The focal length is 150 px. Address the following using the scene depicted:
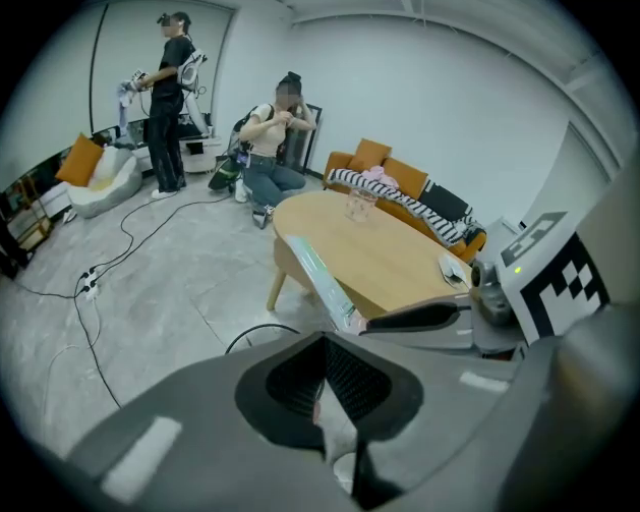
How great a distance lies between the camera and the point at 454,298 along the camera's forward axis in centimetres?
12.5

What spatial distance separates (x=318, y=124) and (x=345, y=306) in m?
2.635

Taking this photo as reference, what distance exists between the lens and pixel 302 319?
2.190 ft

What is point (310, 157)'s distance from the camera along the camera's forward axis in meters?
2.239

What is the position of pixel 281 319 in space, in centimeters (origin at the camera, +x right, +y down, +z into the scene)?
(-17.0, 27.7, 64.1)

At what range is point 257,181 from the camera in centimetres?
108.3

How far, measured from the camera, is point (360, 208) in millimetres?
449

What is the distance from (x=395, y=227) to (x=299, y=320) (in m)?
0.556

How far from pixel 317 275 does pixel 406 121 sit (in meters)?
2.173

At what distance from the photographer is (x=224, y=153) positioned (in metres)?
2.084

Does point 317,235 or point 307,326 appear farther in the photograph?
point 307,326

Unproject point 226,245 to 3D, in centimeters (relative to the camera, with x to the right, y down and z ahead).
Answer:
(-56.4, -6.2, 85.4)

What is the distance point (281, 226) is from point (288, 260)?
84 millimetres

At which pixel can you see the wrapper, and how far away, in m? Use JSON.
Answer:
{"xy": [325, 275], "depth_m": 0.207}

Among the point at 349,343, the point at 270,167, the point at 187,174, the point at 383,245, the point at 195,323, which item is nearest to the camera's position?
the point at 349,343

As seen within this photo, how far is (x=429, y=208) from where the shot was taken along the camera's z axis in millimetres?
1516

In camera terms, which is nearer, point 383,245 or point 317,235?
point 317,235

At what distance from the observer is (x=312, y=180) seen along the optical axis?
221.2 centimetres

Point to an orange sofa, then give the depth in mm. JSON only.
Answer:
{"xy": [401, 181], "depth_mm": 1471}
